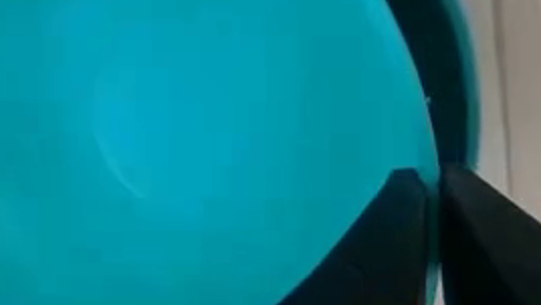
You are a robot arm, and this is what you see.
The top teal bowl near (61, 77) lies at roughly 17.0 centimetres from the camera.
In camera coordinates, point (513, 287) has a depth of 6.5 centimetres.
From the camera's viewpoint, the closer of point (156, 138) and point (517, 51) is point (156, 138).
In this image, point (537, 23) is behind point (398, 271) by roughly 15.1 centimetres.
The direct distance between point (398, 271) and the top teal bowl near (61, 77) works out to 12.3 centimetres.
